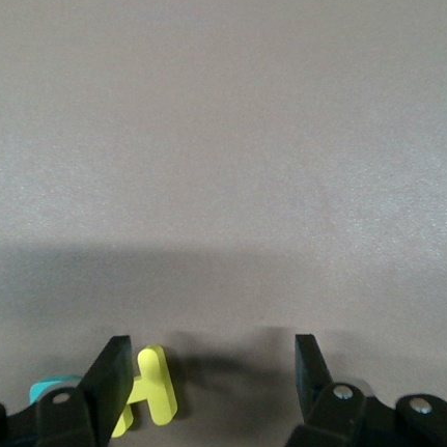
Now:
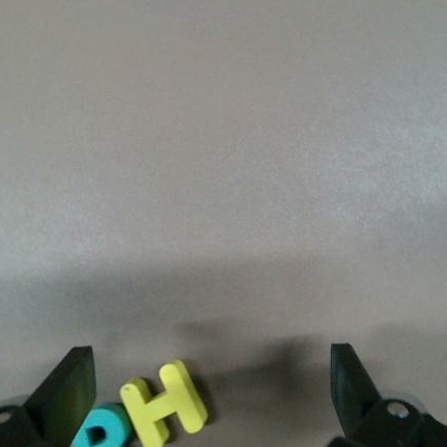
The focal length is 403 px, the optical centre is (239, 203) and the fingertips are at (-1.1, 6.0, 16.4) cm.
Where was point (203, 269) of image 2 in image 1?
[204, 256]
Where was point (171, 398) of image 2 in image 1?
[144, 385]
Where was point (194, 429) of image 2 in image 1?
[162, 422]
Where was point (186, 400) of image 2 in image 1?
[159, 390]
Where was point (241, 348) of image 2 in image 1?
[220, 341]
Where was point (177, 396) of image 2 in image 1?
[150, 383]
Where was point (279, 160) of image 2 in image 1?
[306, 162]
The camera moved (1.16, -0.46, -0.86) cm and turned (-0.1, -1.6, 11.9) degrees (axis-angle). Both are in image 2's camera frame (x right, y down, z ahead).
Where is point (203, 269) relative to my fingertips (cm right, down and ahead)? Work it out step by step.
In image 1: (204, 256)
Lens distortion: small
Corrected for the turn = (204, 256) rotated by (0.1, 1.6, -11.9) degrees = (227, 260)
Shift in x = 227 − 203 = 24 px
Pixels from centre = 227 − 239 = -12 px
Depth = (focal length × move right − pixels from centre × move ahead) / shift = (403 × 1.16 − (-12) × (-0.86)) / 24 = (467.48 − 10.32) / 24 = 457.16 / 24 = 19.0 cm
Right of the camera = (x − centre x) × depth / focal length = (203 − 239) × 19.0 / 403 = -1.7 cm
Down from the camera = (y − centre y) × depth / focal length = (269 − 203) × 19.0 / 403 = 3.1 cm
From the fingertips = (right, down, depth) − fingertips = (-1.7, 3.1, 19.0) − (-1.1, 6.0, 16.4) = (-0.6, -2.9, 2.6) cm
Between the fingers? no
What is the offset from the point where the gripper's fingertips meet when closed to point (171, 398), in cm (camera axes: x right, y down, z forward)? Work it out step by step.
In image 1: (144, 385)
Lens distortion: small
Corrected for the turn = (144, 385) rotated by (0.1, 1.6, -11.9) degrees = (195, 398)
Shift in x = 195 − 171 = 24 px
Pixels from centre = 195 − 239 = -44 px
Depth = (focal length × move right − pixels from centre × move ahead) / shift = (403 × 1.16 − (-44) × (-0.86)) / 24 = (467.48 − 37.84) / 24 = 429.64 / 24 = 17.9 cm
Right of the camera = (x − centre x) × depth / focal length = (171 − 239) × 17.9 / 403 = -3.0 cm
Down from the camera = (y − centre y) × depth / focal length = (398 − 203) × 17.9 / 403 = 8.7 cm
From the fingertips = (right, down, depth) − fingertips = (-3.0, 8.7, 17.9) − (-1.1, 6.0, 16.4) = (-1.9, 2.7, 1.5) cm
Between the fingers? no
